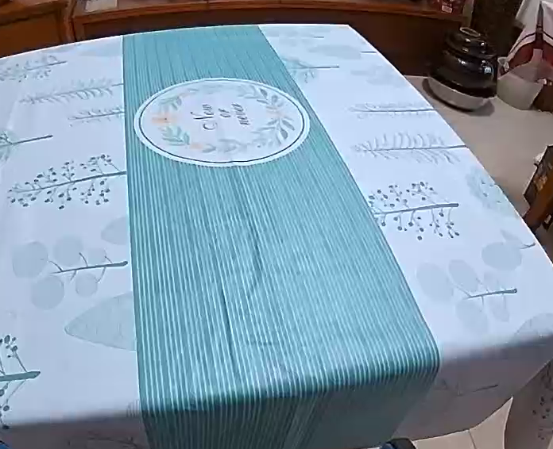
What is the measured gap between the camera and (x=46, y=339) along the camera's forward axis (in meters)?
0.331

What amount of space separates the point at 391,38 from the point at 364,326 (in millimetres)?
2038

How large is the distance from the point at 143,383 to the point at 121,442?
52mm

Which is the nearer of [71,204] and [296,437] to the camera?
[296,437]

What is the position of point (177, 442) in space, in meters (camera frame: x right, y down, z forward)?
(-0.072, 0.164, 0.336)

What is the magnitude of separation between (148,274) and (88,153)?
0.195 meters

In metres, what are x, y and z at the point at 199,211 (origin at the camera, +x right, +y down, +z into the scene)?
(-0.071, -0.012, 0.447)

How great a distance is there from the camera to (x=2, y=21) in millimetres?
1485

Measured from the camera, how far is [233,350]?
34.4cm

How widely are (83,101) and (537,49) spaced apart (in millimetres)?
1260

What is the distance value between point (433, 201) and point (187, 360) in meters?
0.305

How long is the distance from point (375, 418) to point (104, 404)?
0.225 m

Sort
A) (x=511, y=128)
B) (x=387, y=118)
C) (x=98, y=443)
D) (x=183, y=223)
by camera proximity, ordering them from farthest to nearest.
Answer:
(x=511, y=128)
(x=387, y=118)
(x=183, y=223)
(x=98, y=443)

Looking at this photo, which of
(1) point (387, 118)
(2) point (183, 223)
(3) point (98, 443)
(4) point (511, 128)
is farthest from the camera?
(4) point (511, 128)

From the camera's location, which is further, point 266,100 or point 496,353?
point 266,100

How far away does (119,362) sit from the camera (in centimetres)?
32.5

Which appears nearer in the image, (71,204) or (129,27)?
(71,204)

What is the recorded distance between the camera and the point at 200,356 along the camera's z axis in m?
0.337

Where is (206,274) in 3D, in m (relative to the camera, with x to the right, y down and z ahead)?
(-0.056, 0.040, 0.393)

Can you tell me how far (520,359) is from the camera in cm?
39.4

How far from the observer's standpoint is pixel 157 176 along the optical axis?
48.1cm

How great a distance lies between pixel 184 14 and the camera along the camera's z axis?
5.946 ft

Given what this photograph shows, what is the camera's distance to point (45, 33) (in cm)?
158.4
